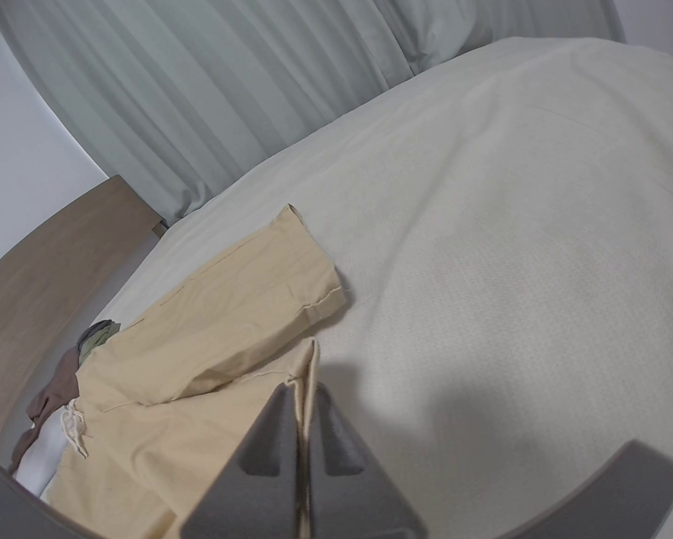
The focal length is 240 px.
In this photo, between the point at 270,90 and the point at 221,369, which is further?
the point at 270,90

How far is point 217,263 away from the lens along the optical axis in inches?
12.66

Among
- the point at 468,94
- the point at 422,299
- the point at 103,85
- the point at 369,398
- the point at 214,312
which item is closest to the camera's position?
the point at 369,398

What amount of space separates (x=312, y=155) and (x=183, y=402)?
57.7 cm

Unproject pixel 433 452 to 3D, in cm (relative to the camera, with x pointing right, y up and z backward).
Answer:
(3.8, -6.8, -7.7)

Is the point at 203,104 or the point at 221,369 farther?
the point at 203,104

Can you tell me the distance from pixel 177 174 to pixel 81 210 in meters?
0.54

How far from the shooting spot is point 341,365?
0.12 meters

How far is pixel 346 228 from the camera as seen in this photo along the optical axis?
0.23m

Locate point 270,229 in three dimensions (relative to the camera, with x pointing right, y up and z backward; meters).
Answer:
(-0.089, 0.054, -0.313)

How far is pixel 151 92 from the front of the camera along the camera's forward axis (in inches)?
29.31

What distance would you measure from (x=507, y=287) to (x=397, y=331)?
0.06m

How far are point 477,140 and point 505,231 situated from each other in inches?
5.95

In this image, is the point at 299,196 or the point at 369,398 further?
the point at 299,196

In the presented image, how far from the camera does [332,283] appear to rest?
0.14 m

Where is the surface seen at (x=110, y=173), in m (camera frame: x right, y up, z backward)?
(-1.249, 0.533, -0.924)

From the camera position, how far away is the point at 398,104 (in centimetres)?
52.2

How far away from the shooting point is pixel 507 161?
0.558 feet

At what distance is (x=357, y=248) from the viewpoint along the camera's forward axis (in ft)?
0.64

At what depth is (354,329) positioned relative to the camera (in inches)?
5.39

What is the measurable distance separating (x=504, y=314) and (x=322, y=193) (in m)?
0.28

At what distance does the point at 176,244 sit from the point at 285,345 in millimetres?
786

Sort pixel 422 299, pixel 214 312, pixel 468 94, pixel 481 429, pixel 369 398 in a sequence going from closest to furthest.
pixel 481 429
pixel 369 398
pixel 422 299
pixel 214 312
pixel 468 94
